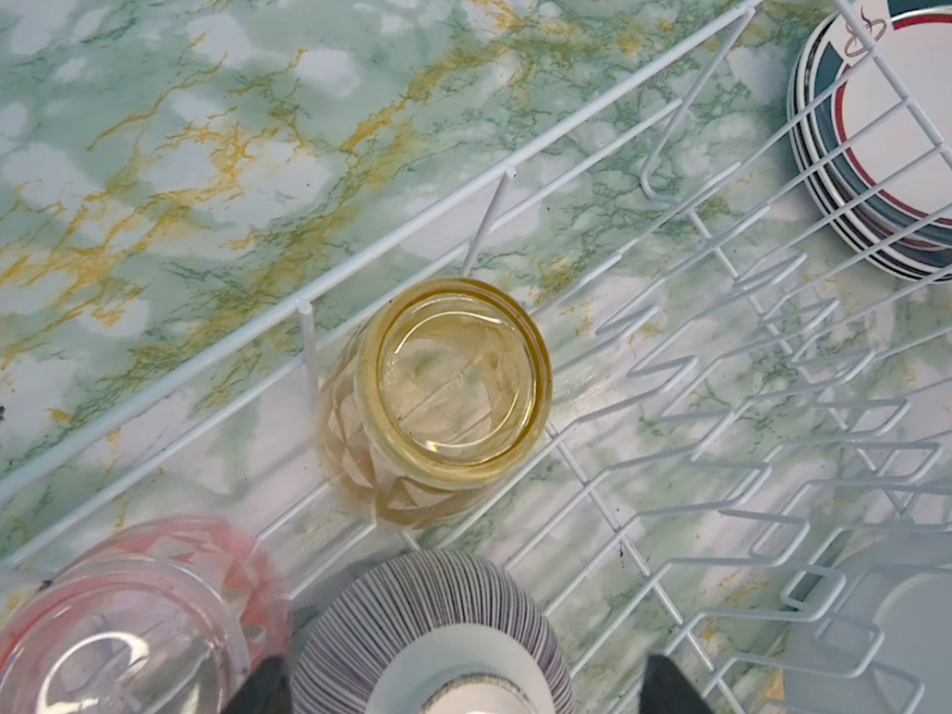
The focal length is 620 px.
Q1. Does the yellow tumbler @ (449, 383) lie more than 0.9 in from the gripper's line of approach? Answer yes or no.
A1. No

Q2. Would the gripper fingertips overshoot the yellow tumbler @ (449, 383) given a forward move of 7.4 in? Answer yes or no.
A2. Yes

